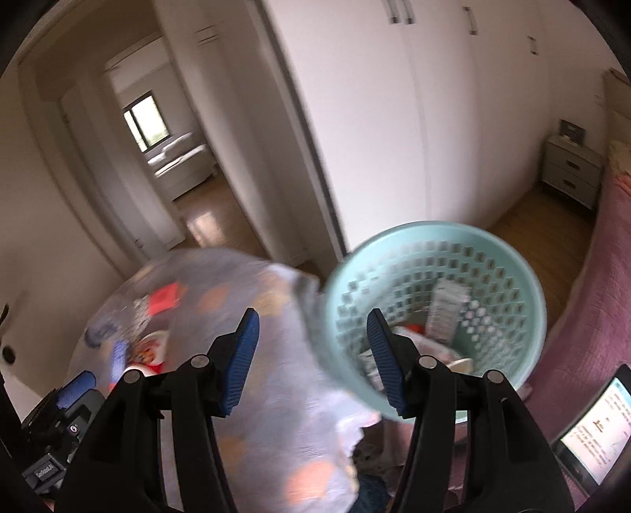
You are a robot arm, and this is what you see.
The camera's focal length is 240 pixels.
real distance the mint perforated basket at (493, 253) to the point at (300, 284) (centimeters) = 28.3
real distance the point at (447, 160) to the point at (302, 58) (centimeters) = 59.2
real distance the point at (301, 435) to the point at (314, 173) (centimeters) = 53.1
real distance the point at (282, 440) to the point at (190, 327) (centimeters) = 19.7
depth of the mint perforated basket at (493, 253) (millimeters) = 265
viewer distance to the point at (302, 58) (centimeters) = 36.2
